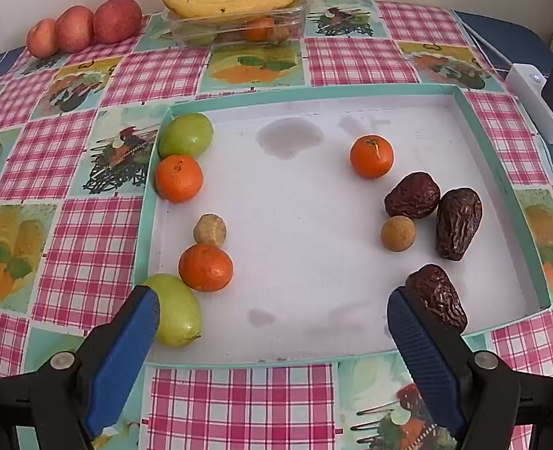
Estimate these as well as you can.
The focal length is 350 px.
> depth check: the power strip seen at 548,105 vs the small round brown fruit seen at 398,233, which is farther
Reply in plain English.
Of the power strip seen at 548,105 and the small round brown fruit seen at 398,233, the one sitting further away is the power strip.
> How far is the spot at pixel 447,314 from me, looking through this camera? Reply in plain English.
In this image, the depth of the spot at pixel 447,314 is roughly 20.1 centimeters.
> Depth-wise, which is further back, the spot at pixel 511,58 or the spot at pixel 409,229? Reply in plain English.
Of the spot at pixel 511,58 and the spot at pixel 409,229, the one farther from the camera is the spot at pixel 511,58.
